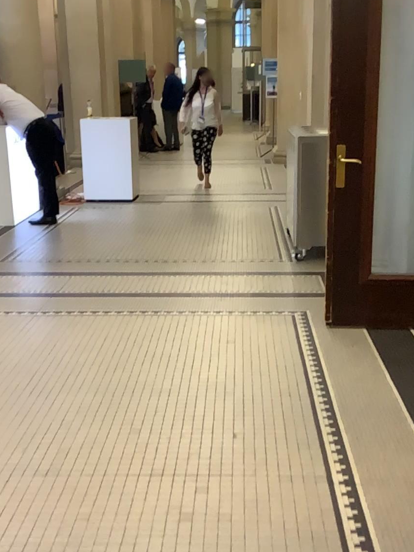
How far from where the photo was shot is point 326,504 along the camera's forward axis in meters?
2.69

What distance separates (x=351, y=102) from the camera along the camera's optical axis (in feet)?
14.0

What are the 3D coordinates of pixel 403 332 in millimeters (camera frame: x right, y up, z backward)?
(1122, -324, -4426)

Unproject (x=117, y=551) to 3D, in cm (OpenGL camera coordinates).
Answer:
(-28, -87, -245)

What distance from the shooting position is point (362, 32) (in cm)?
415

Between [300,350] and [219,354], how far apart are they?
1.44 feet

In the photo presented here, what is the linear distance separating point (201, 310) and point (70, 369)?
1202mm

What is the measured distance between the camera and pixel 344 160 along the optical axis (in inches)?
172

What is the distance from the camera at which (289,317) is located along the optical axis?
474cm

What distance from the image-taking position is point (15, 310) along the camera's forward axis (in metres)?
4.91

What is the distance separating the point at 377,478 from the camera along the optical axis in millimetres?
2852

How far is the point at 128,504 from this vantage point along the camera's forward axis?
271 cm

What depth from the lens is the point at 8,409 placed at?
11.5 feet

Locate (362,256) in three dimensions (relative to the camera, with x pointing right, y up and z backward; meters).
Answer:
(0.90, 0.12, -4.49)

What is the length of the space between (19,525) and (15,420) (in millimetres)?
836
